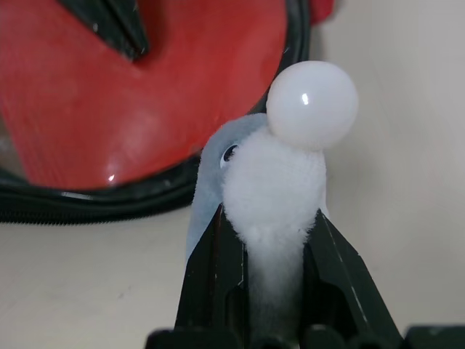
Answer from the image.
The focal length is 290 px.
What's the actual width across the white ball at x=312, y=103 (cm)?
That'd be about 2.1 centimetres.
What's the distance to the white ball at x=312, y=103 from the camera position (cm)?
The white ball at x=312, y=103 sits about 6.4 centimetres away.
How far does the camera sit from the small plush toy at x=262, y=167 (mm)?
Roughly 69 millimetres from the viewpoint.
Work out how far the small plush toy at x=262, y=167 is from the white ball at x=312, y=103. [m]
Somewhere around 0.018 metres.
